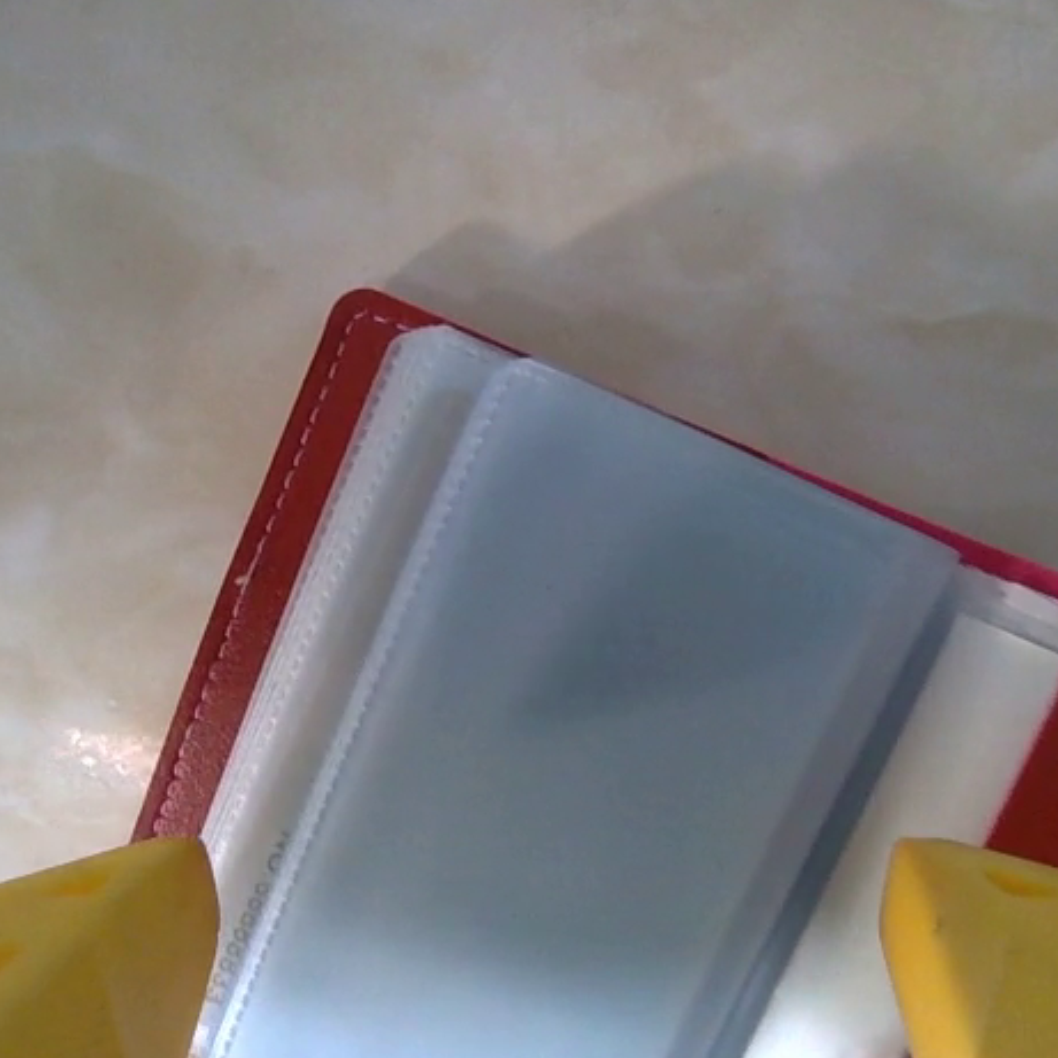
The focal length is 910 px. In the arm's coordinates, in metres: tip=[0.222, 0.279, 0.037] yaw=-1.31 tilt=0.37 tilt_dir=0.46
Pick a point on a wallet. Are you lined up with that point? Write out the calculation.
Wallet: at (574, 708)
Spot straight below the gripper: (561, 827)
Offset right in the picture ≈ 0.002 m
Offset up in the picture ≈ 0.015 m
Picture right, in the arm's axes = (cos(yaw), sin(yaw)) = (cos(-1.31), sin(-1.31)) = (0.258, -0.966)
Picture up, in the arm's axes = (-sin(yaw), cos(yaw)) = (0.966, 0.258)
Move = offset right × picture right + offset up × picture up = 0.002 × (0.258, -0.966) + 0.015 × (0.966, 0.258) = (0.015, 0.002) m
Target = tip + move = (0.222, 0.279) + (0.015, 0.002) = (0.237, 0.281) m
Distance to move = √(0.015² + 0.002²) = 0.015 m
Lined up (within 0.02 m)? 0.015 < 0.02, so yes
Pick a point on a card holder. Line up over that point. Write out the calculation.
Card holder: at (646, 639)
Spot straight below the gripper: (561, 827)
Offset right in the picture ≈ 0.010 m
Offset up in the picture ≈ 0.023 m
Picture right, in the arm's axes = (cos(yaw), sin(yaw)) = (cos(-1.31), sin(-1.31)) = (0.258, -0.966)
Picture up, in the arm's axes = (-sin(yaw), cos(yaw)) = (0.966, 0.258)
Move = offset right × picture right + offset up × picture up = 0.010 × (0.258, -0.966) + 0.023 × (0.966, 0.258) = (0.025, -0.004) m
Target = tip + move = (0.222, 0.279) + (0.025, -0.004) = (0.247, 0.275) m
Distance to move = √(0.025² + (-0.004)²) = 0.025 m
Lined up to begin with (within 0.02 m)? 0.025 ≥ 0.02, so no
